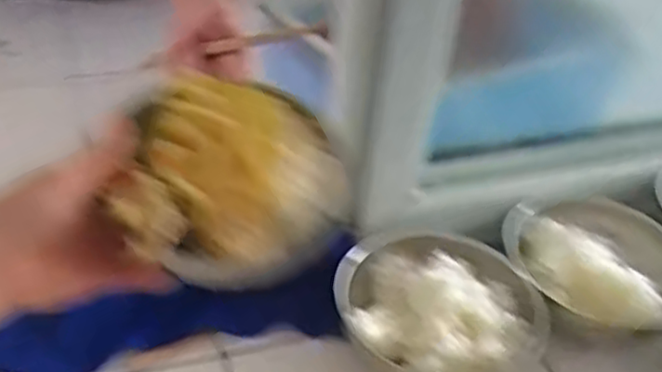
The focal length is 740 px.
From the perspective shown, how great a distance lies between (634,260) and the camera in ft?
2.119

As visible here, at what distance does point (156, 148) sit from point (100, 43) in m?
0.626

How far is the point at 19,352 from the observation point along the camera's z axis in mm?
558

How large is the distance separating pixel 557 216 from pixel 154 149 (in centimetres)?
39.7

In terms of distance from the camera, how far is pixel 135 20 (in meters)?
0.994

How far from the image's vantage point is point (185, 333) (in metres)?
0.606

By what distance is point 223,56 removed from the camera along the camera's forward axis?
676mm

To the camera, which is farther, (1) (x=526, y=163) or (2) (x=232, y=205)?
(1) (x=526, y=163)

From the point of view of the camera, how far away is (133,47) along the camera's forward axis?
1.005m

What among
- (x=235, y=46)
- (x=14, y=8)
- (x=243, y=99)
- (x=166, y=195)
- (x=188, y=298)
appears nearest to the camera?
(x=166, y=195)

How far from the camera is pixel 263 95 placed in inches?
19.16

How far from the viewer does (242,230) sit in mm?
421

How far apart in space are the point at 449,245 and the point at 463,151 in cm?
8.9

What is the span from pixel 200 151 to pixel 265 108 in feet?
0.198

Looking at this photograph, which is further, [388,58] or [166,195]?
[388,58]

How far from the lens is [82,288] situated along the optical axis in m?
0.429

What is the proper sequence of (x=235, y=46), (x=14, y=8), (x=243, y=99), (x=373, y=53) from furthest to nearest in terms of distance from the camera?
(x=14, y=8)
(x=235, y=46)
(x=373, y=53)
(x=243, y=99)

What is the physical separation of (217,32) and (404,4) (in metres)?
0.212

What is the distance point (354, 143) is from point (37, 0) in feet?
2.338

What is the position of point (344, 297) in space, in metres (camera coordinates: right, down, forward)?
(0.010, 0.084, 0.563)

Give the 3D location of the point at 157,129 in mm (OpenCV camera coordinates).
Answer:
(-103, -33, 438)

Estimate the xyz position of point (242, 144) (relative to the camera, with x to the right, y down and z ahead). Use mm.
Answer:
(-53, -25, 444)

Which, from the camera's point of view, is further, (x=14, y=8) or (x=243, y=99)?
(x=14, y=8)
